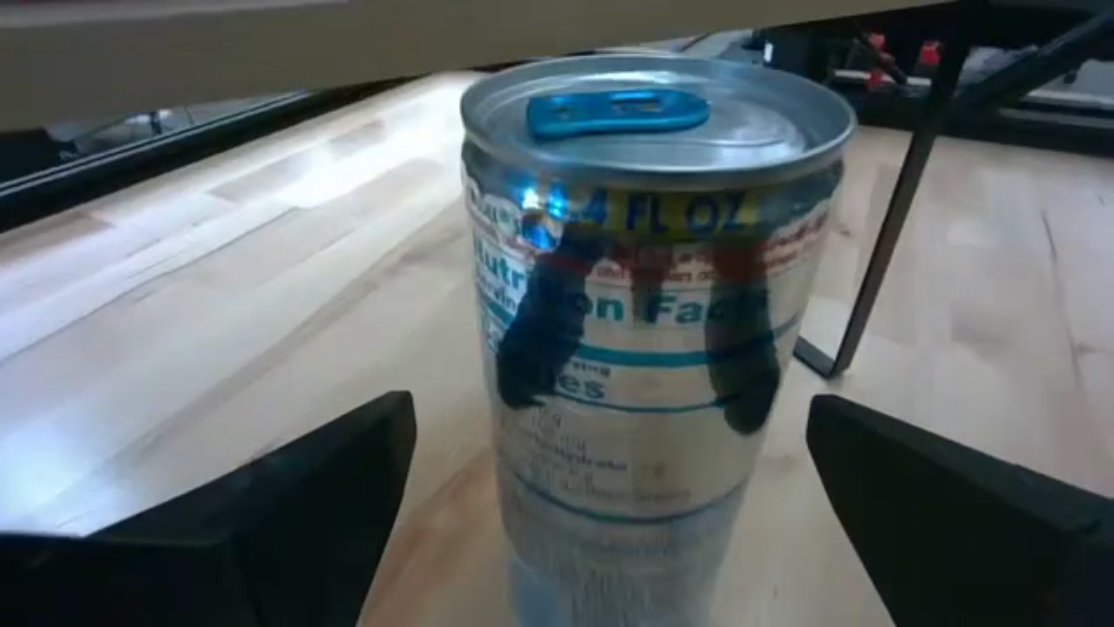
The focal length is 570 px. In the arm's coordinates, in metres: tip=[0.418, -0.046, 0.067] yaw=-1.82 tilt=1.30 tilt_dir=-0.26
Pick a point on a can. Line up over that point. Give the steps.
Can: pixel (653, 296)
Going straight down, the gripper lands at: (614, 416)
Gap right in the picture ≈ -0.001 m
Gap up in the picture ≈ -0.024 m (as if seen from straight overhead; perspective puts the point's pixel above the landing spot)
Picture right, in the arm's axes = (cos(yaw), sin(yaw)) = (cos(-1.82), sin(-1.82)) = (-0.247, -0.969)
Picture up, in the arm's axes = (-sin(yaw), cos(yaw)) = (0.969, -0.247)
Move = gap right × picture right + gap up × picture up = -0.001 × (-0.247, -0.969) + (-0.024) × (0.969, -0.247) = (-0.023, 0.007) m
New position = tip + move = (0.418, -0.046) + (-0.023, 0.007) = (0.395, -0.039) m
Distance to move = √((-0.023)² + 0.007²) = 0.024 m
Lined up before the move (within 0.02 m)? 0.024 ≥ 0.02, so no
